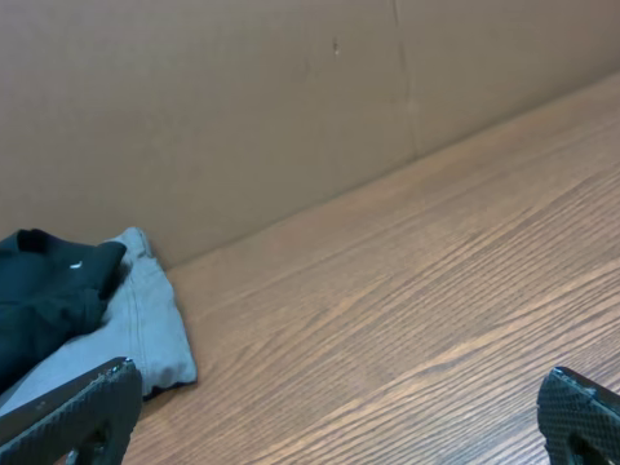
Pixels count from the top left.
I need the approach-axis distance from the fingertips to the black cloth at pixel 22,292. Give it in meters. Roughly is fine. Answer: around 0.25 m
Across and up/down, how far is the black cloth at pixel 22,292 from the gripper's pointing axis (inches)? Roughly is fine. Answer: left by 12 in / down by 6 in
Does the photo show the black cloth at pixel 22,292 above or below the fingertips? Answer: above
